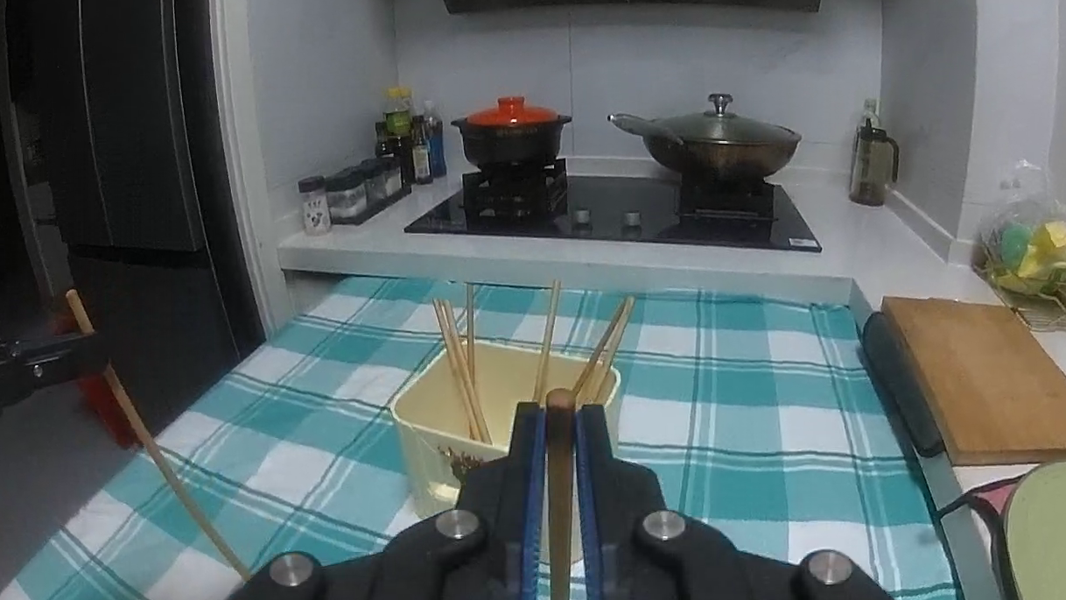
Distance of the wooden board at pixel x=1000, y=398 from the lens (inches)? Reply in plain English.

In camera coordinates, the wooden board at pixel x=1000, y=398 has a depth of 15.7 in.

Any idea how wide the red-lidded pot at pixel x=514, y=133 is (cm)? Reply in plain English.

For the red-lidded pot at pixel x=514, y=133, the width is 20.2 cm.

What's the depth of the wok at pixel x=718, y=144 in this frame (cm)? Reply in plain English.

The camera is separated from the wok at pixel x=718, y=144 by 87.8 cm.

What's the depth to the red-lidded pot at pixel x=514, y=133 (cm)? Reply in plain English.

The range from the camera to the red-lidded pot at pixel x=514, y=133 is 102.1 cm.

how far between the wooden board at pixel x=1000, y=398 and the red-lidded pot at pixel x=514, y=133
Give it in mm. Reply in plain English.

The direct distance between the wooden board at pixel x=1000, y=398 and the red-lidded pot at pixel x=514, y=133 works out to 913 mm.

